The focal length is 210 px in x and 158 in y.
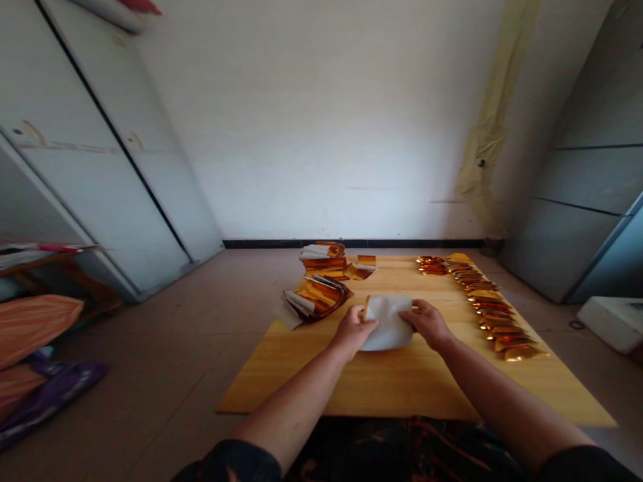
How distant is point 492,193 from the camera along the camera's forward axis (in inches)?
57.02

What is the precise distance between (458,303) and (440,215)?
4.731 feet

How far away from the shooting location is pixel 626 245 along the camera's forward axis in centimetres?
65.6

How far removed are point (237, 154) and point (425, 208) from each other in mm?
1549

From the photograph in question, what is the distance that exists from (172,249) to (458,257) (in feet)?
5.976

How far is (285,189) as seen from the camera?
71.75 inches

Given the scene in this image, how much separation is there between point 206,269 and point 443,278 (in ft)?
6.587

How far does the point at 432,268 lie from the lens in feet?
2.178

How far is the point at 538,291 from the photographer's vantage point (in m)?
1.067

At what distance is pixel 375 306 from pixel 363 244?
5.096ft

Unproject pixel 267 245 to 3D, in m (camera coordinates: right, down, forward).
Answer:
(-0.478, 0.050, 2.172)

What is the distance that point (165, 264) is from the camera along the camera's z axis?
1.714 metres

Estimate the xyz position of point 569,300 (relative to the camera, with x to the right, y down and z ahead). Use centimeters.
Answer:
(139.1, 46.0, 90.5)

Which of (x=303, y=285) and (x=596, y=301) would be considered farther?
(x=596, y=301)

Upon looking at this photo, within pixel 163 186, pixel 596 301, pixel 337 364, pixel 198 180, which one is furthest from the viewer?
pixel 198 180

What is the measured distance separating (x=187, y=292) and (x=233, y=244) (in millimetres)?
641

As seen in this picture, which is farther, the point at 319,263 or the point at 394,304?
the point at 319,263

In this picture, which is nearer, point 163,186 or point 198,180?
point 163,186

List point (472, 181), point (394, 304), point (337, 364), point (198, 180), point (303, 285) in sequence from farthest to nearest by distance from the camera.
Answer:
point (198, 180), point (472, 181), point (303, 285), point (394, 304), point (337, 364)

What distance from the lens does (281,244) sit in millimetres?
2141

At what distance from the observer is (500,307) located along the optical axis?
1.477 ft

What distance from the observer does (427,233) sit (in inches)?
69.46

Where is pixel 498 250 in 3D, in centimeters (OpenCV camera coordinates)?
(144.8, 11.4, 145.8)
